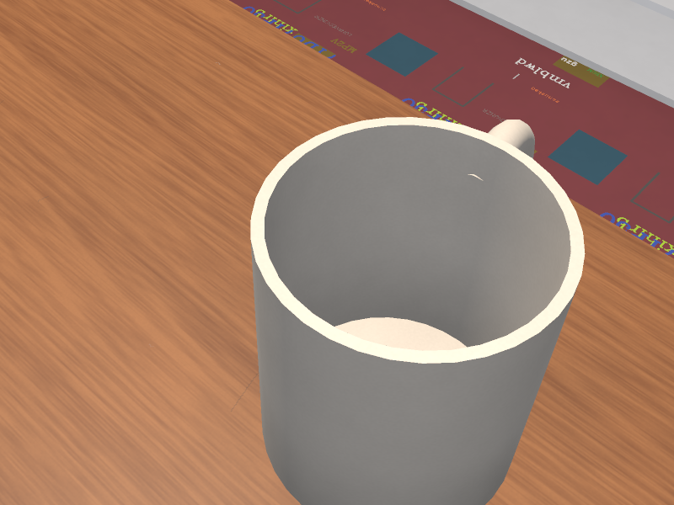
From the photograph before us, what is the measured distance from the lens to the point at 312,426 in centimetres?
20.4

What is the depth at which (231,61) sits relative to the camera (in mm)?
368

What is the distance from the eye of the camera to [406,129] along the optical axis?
0.22 m

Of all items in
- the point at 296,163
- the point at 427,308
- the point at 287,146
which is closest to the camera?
the point at 296,163

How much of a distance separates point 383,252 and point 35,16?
22.0 cm

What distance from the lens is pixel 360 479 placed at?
212 millimetres

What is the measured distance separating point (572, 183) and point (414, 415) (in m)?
1.12

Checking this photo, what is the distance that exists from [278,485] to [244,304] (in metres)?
0.06

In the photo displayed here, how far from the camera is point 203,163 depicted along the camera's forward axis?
327mm

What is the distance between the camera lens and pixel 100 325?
277mm

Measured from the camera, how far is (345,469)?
0.689 feet

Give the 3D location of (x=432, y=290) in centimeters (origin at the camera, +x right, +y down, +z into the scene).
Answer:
(2.9, 1.1, 26.4)

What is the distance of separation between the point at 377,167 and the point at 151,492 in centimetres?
10.7

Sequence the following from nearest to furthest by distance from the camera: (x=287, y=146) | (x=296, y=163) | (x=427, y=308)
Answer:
(x=296, y=163) → (x=427, y=308) → (x=287, y=146)

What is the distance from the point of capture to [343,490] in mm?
219

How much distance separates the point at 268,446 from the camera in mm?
244

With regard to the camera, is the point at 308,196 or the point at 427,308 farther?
the point at 427,308

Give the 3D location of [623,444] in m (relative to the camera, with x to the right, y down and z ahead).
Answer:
(0.083, 0.056, 0.255)

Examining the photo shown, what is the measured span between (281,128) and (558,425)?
155 millimetres

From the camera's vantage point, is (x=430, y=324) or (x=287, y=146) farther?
(x=287, y=146)

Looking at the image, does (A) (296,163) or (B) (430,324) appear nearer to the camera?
(A) (296,163)

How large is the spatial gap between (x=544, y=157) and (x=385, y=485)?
1132 mm

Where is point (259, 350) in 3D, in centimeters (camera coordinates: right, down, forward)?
(-1.9, 2.4, 21.8)
